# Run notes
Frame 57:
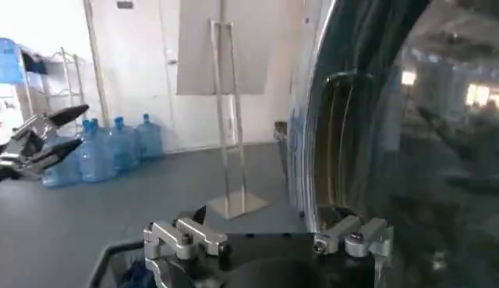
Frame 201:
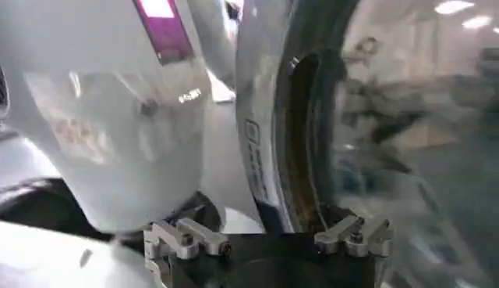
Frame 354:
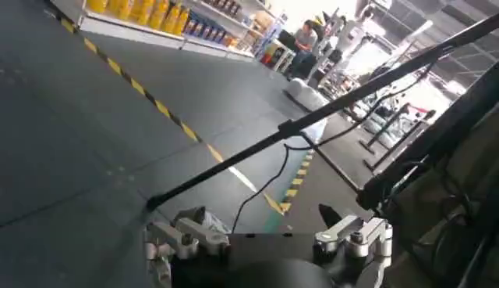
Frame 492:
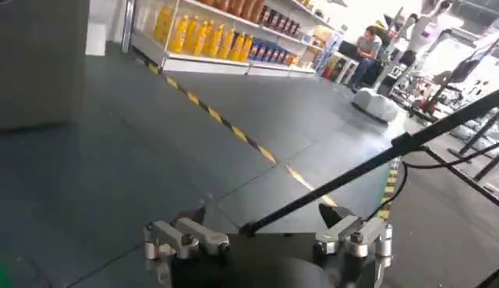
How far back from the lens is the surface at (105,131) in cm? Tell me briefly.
Maybe 81.5 centimetres.

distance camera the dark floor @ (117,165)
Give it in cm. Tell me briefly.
Depth: 71.1 centimetres.

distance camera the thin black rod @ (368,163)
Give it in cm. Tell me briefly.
Around 48.6 centimetres.

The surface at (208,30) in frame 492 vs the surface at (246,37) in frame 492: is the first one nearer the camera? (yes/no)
yes

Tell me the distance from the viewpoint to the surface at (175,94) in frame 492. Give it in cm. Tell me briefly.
128.3 centimetres, roughly.

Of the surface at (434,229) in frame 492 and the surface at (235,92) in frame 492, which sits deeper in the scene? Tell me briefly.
That would be the surface at (235,92) in frame 492.

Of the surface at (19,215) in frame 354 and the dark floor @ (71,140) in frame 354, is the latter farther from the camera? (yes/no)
yes

